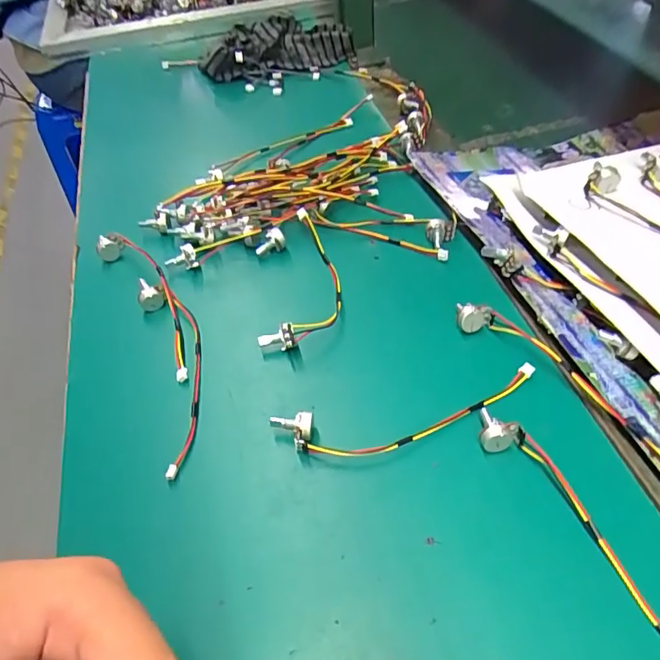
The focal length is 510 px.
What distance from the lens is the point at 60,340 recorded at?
1.900 m

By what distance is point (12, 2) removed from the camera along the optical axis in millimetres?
1205

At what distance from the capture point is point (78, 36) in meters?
0.778

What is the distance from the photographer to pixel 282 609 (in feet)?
0.746

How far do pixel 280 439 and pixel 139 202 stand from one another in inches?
26.44

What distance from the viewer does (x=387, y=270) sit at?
0.389 m

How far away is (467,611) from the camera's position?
0.726 feet

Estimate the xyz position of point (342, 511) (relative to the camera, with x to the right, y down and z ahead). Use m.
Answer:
(0.007, 0.096, 0.259)

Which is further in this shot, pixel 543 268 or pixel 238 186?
pixel 238 186

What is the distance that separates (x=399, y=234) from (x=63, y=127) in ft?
4.447

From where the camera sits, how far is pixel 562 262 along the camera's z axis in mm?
347

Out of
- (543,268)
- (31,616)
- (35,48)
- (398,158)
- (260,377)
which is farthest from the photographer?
(35,48)

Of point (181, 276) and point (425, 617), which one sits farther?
point (181, 276)

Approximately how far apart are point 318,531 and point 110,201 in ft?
2.566

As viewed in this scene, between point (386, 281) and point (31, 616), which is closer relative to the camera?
point (31, 616)

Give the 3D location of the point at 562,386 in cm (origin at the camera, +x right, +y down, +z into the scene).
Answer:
(13.7, 3.4, 29.5)

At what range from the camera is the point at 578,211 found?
0.368 meters

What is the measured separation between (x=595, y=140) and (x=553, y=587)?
44.6 centimetres

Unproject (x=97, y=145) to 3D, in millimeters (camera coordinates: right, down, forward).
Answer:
(-361, -283, 838)

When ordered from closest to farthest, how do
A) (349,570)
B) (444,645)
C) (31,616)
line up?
(31,616) → (444,645) → (349,570)

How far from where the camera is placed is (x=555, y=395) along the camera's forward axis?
0.294 m

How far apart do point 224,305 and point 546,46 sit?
75.1 cm

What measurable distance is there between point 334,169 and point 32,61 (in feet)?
3.748
